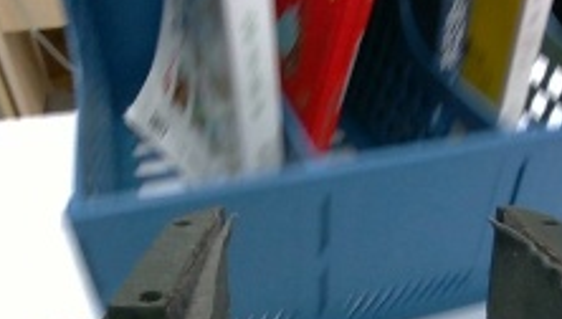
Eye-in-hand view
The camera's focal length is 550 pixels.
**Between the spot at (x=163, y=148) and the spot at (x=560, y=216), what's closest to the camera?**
The spot at (x=560, y=216).

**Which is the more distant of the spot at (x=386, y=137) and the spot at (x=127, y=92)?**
The spot at (x=127, y=92).

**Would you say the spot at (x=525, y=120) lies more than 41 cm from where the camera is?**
No.

